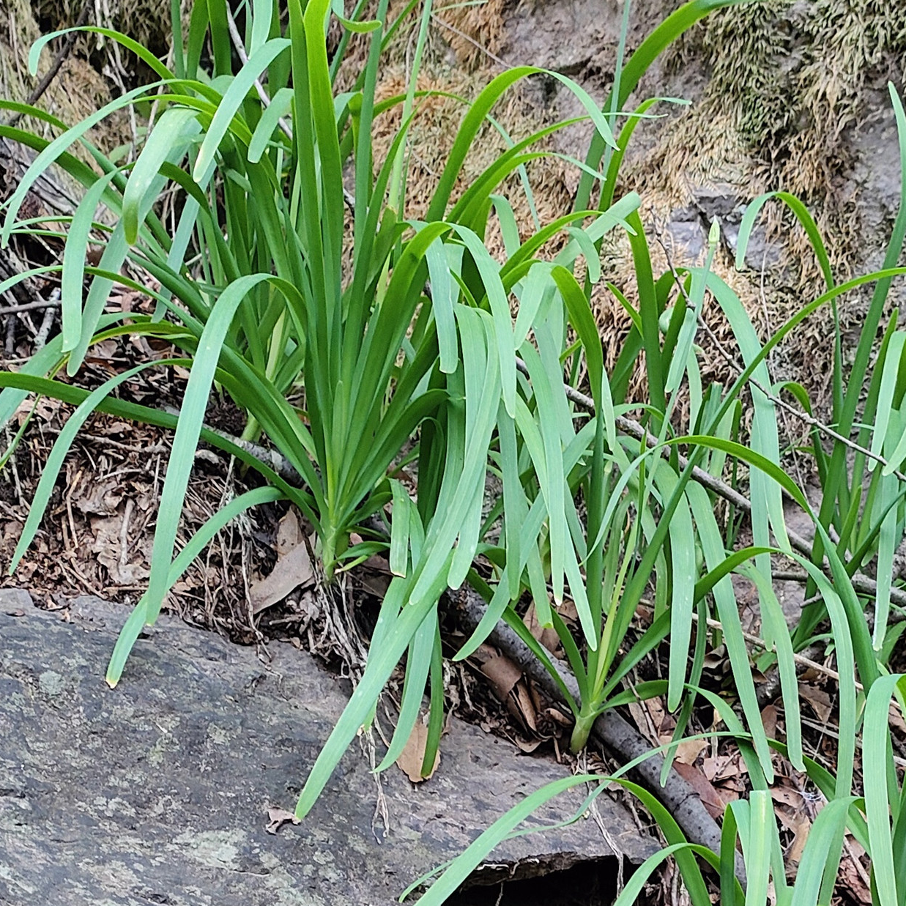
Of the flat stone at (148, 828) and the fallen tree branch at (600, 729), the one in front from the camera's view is the flat stone.
